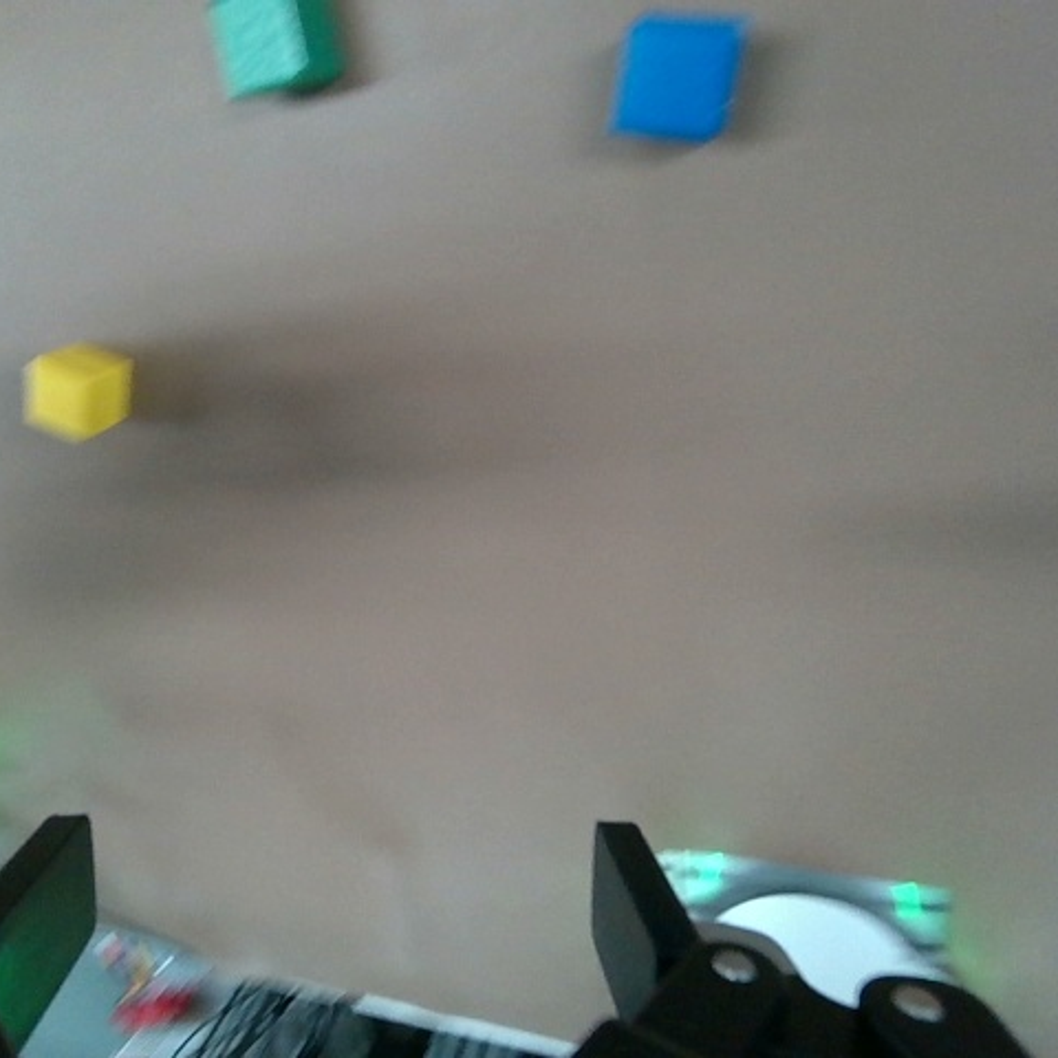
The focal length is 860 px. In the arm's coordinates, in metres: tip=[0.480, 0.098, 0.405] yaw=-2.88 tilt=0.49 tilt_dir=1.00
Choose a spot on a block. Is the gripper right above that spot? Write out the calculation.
Block: pixel (679, 60)
Going straight down, the gripper lands at: (635, 358)
Gap right in the image ~ 0.012 m
Gap up in the image ~ 0.154 m
Image right, in the arm's axes = (cos(yaw), sin(yaw)) = (cos(-2.88), sin(-2.88)) = (-0.966, -0.259)
Image up, in the arm's axes = (-sin(yaw), cos(yaw)) = (0.259, -0.966)
Move = gap right * image right + gap up * image up = 0.012 * (-0.966, -0.259) + 0.154 * (0.259, -0.966) = (0.028, -0.152) m
New position = tip + move = (0.480, 0.098) + (0.028, -0.152) = (0.508, -0.054) m
Length of the move = sqrt(0.028**2 + (-0.152)**2) = 0.155 m
Lined up (within 0.02 m)? 0.155 >= 0.02, so no
